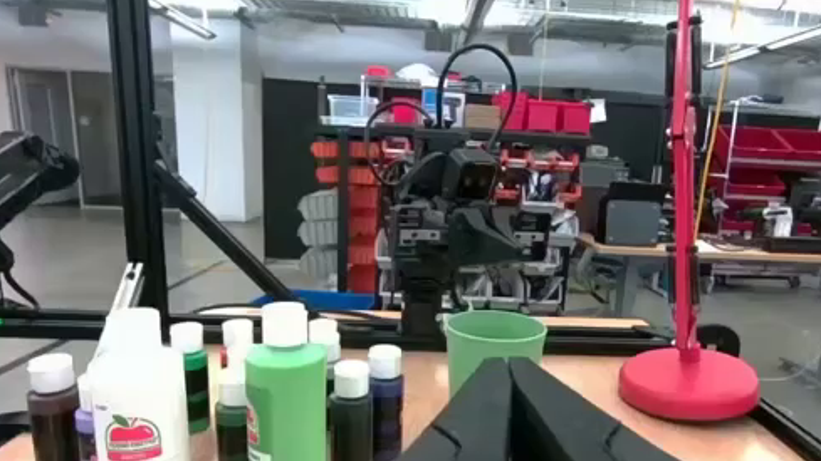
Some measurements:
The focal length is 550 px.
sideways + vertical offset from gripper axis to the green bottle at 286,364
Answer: 108 mm to the left; 101 mm down
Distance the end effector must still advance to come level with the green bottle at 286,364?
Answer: 190 mm
